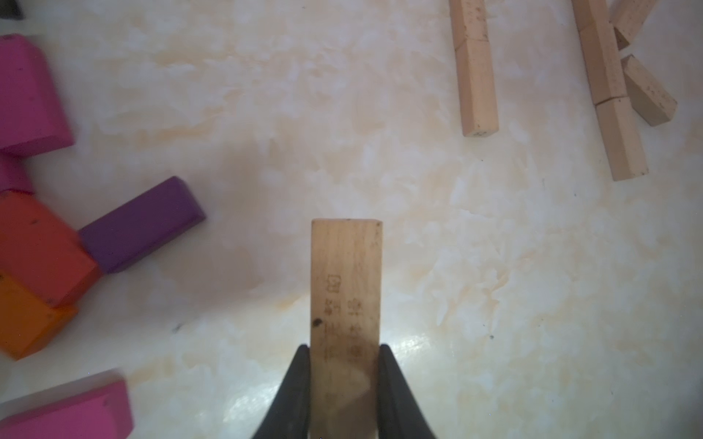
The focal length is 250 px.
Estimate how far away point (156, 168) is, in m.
0.165
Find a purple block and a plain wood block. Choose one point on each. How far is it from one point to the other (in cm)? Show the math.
Purple block: pixel (152, 218), depth ≈ 14.9 cm
Plain wood block: pixel (618, 131), depth ≈ 24.2 cm
Offset across the image ≈ 39.5 cm
Depth offset = 24.2 − 14.9 = 9.3 cm
Distance = √(offset across the image² + depth offset²) = √(39.5² + 9.3²) = 40.6 cm
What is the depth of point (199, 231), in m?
0.167
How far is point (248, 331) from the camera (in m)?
0.168
